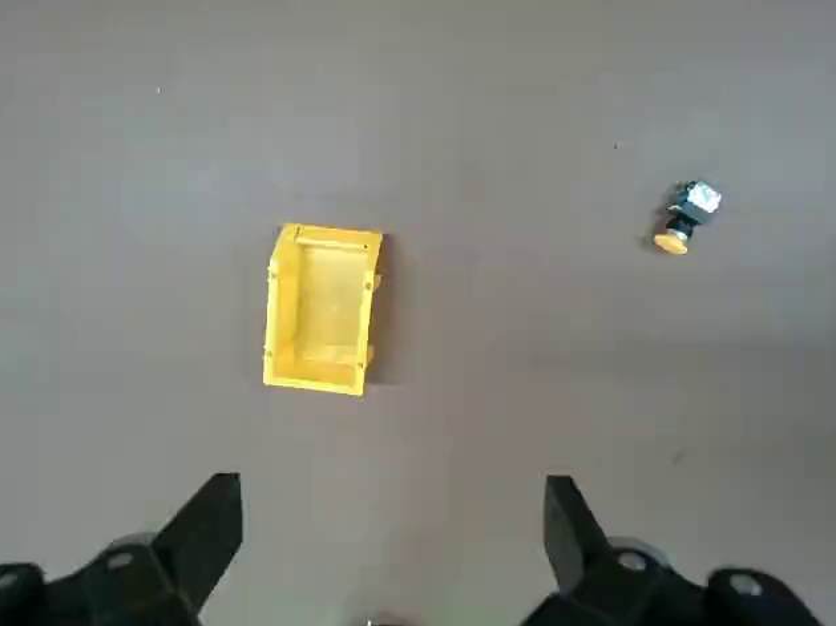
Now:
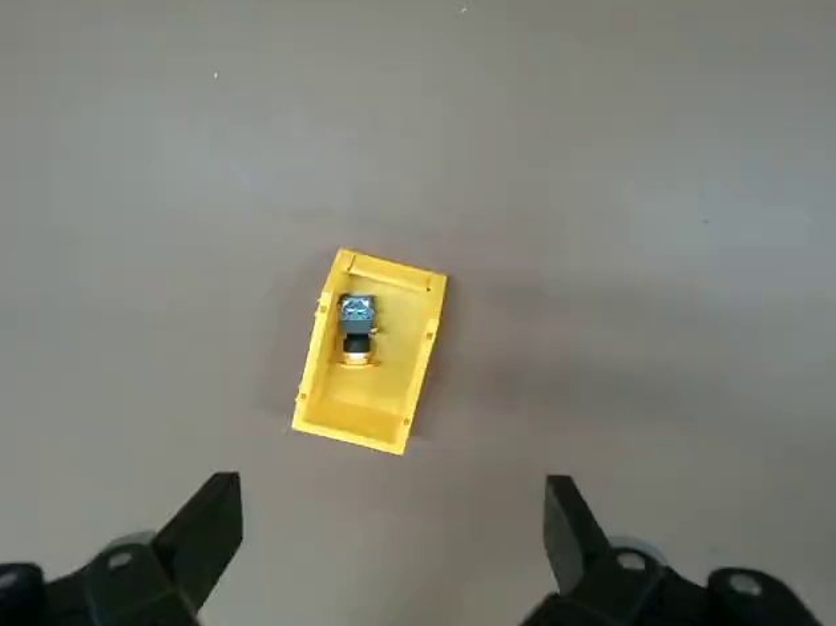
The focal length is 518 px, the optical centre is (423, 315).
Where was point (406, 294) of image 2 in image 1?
[346, 254]
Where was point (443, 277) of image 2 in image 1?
[378, 235]
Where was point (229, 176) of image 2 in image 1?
[182, 168]
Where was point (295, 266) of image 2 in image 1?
[249, 240]
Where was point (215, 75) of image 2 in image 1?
[159, 80]
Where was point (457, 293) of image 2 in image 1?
[397, 250]
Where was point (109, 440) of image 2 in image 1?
[112, 412]
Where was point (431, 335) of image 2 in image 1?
[369, 285]
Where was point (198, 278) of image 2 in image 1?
[168, 261]
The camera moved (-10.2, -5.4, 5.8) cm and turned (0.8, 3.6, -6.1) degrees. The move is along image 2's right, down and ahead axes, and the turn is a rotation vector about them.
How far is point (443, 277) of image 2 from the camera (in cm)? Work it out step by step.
Match in image 1: (378, 235)
Lens distortion: small
Without the rotation = (378, 235) rotated by (-0.8, -3.6, 6.1) degrees = (354, 236)
Parallax in x = 354 - 443 = -89 px
Pixels from centre = 354 - 423 = -69 px
Depth = (focal length · move right - pixels from centre · move ahead) / parallax = (518 · (-10.2) - (-69) · 5.8) / (-89) = (-5283.6 - (-400.2)) / (-89) = -4883.4 / (-89) = 54.9 cm
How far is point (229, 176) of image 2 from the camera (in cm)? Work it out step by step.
Match in image 1: (182, 168)
Lens distortion: small
Without the rotation = (182, 168) rotated by (-0.8, -3.6, 6.1) degrees = (160, 144)
Parallax in x = 160 - 229 = -69 px
Pixels from centre = 160 - 423 = -263 px
Depth = (focal length · move right - pixels from centre · move ahead) / parallax = (518 · (-10.2) - (-263) · 5.8) / (-69) = (-5283.6 - (-1525.4)) / (-69) = -3758.2 / (-69) = 54.5 cm
